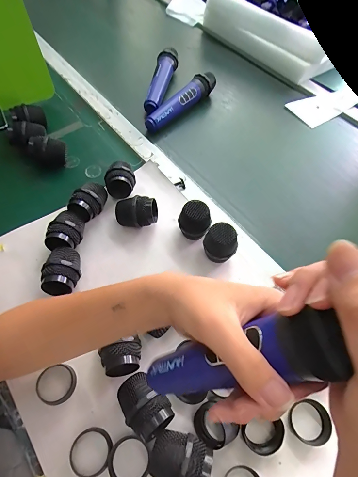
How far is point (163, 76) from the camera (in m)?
0.603
